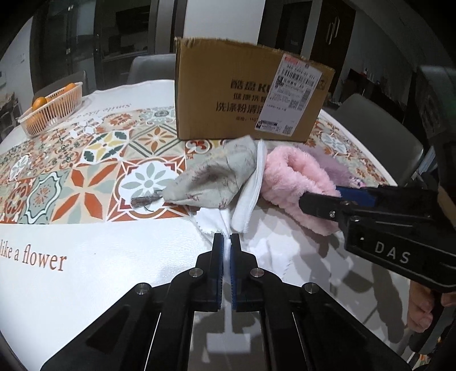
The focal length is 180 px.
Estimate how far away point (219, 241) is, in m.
0.111
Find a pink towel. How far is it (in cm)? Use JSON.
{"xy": [293, 173], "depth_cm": 13.0}
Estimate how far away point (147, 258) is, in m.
0.129
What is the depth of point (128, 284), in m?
0.111
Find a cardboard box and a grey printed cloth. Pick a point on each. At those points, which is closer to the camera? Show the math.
Cardboard box: pixel (224, 79), depth ≈ 18.1 cm
Grey printed cloth: pixel (211, 183), depth ≈ 13.7 cm
Comparison: 13.7 < 18.1
Closer to the camera: grey printed cloth
